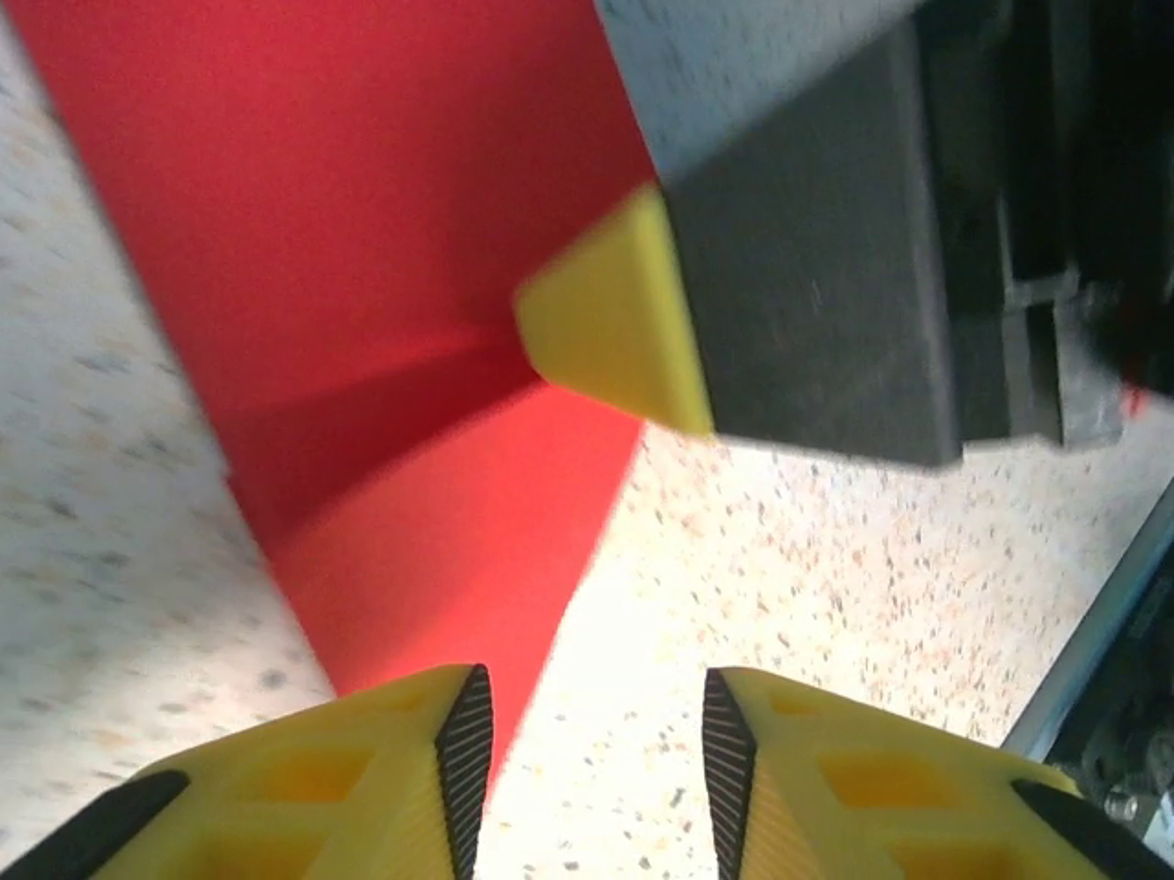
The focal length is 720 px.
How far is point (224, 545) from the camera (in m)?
0.135
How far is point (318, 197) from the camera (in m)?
0.145
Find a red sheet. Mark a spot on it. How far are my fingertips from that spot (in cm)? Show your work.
Where the fingertips would meet: pixel (596, 701), depth: about 9.3 cm
Red sheet: pixel (336, 178), depth: about 14.7 cm
Ahead = object depth - fingertip depth = 14.7 - 9.3 = 5.4 cm
Right of the fingertips: about -5.3 cm
Down from the fingertips: about -8.8 cm
Total distance = sqrt(ahead^2 + right^2 + down^2) = sqrt(5.4^2 + (-5.3)^2 + (-8.8)^2) = 11.6 cm
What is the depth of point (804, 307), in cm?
9.5
